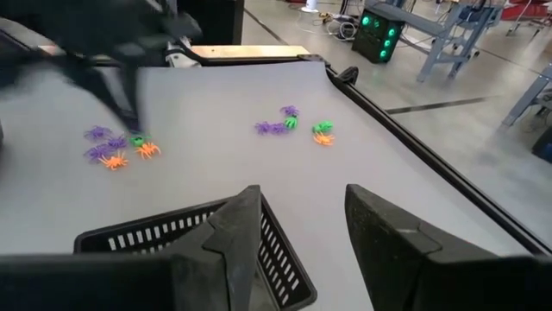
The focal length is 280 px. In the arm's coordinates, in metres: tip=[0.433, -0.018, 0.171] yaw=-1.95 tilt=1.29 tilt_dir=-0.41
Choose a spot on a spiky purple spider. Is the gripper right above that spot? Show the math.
Spiky purple spider: at (102, 150)
Where the gripper would land: below the image
Gap right in the image ≈ -0.208 m
Gap up in the image ≈ 0.196 m
Image right, in the arm's axes = (cos(yaw), sin(yaw)) = (cos(-1.95), sin(-1.95)) = (-0.370, -0.929)
Image up, in the arm's axes = (-sin(yaw), cos(yaw)) = (0.929, -0.370)
Move = gap right · image right + gap up · image up = -0.208 · (-0.370, -0.929) + 0.196 · (0.929, -0.370) = (0.259, 0.121) m
Target = tip + move = (0.433, -0.018) + (0.259, 0.121) = (0.692, 0.103) m
Distance to move = √(0.259² + 0.121²) = 0.286 m
Lined up (within 0.02 m)? 0.286 ≥ 0.02, so no
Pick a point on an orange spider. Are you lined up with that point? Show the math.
Orange spider: at (148, 148)
Where the gripper would land: below the image
Gap right in the image ≈ -0.157 m
Gap up in the image ≈ 0.209 m
Image right, in the arm's axes = (cos(yaw), sin(yaw)) = (cos(-1.95), sin(-1.95)) = (-0.370, -0.929)
Image up, in the arm's axes = (-sin(yaw), cos(yaw)) = (0.929, -0.370)
Move = gap right · image right + gap up · image up = -0.157 · (-0.370, -0.929) + 0.209 · (0.929, -0.370) = (0.252, 0.069) m
Target = tip + move = (0.433, -0.018) + (0.252, 0.069) = (0.685, 0.051) m
Distance to move = √(0.252² + 0.069²) = 0.261 m
Lined up (within 0.02 m)? 0.261 ≥ 0.02, so no
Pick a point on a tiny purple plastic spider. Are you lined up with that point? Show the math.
Tiny purple plastic spider: at (263, 128)
Where the gripper would land: below the image
Gap right in the image ≈ -0.017 m
Gap up in the image ≈ 0.277 m
Image right, in the arm's axes = (cos(yaw), sin(yaw)) = (cos(-1.95), sin(-1.95)) = (-0.370, -0.929)
Image up, in the arm's axes = (-sin(yaw), cos(yaw)) = (0.929, -0.370)
Move = gap right · image right + gap up · image up = -0.017 · (-0.370, -0.929) + 0.277 · (0.929, -0.370) = (0.264, -0.087) m
Target = tip + move = (0.433, -0.018) + (0.264, -0.087) = (0.697, -0.105) m
Distance to move = √(0.264² + (-0.087)²) = 0.278 m
Lined up (within 0.02 m)? 0.278 ≥ 0.02, so no
